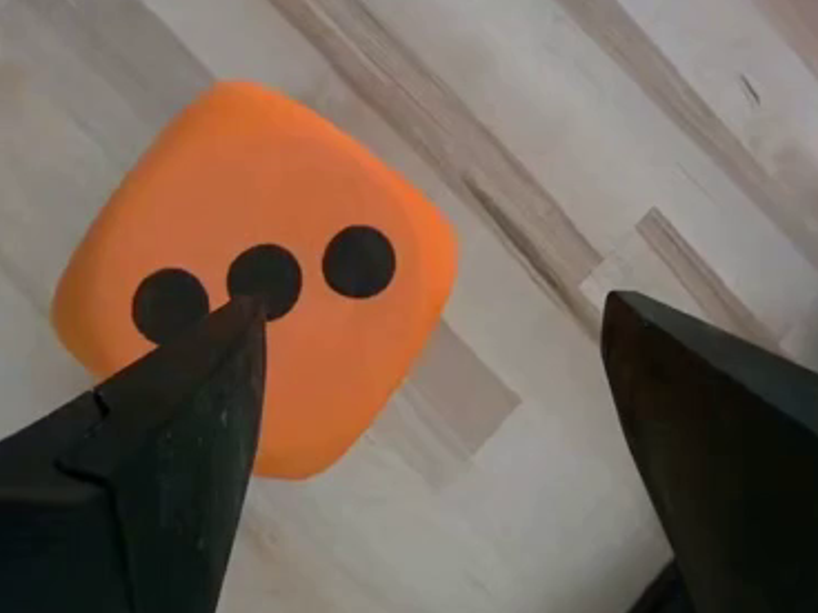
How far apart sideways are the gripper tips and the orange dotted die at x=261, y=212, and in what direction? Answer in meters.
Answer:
Maybe 0.038m left.
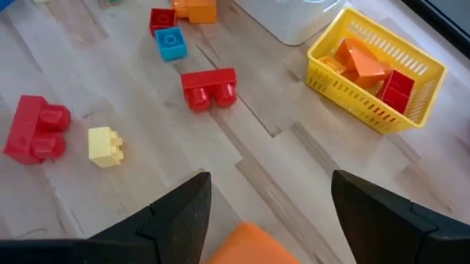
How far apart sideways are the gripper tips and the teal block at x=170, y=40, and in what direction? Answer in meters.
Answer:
Maybe 0.115m left.
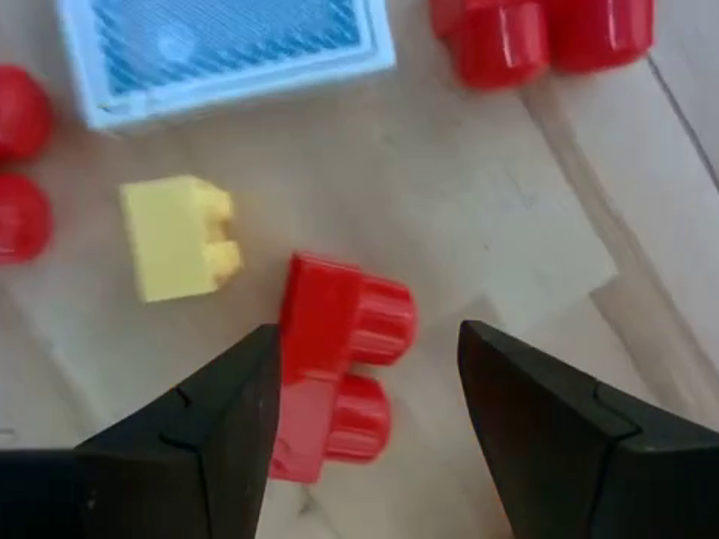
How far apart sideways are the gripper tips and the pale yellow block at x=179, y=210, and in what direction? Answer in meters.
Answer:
Maybe 0.052m left.
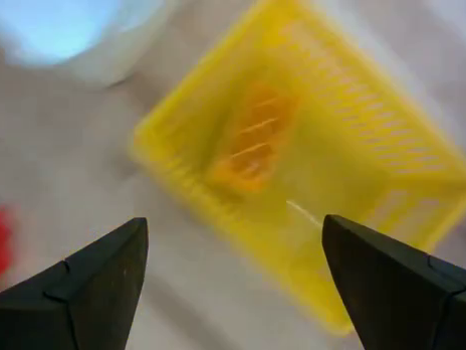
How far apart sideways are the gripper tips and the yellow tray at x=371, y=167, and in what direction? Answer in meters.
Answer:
Maybe 0.096m right.
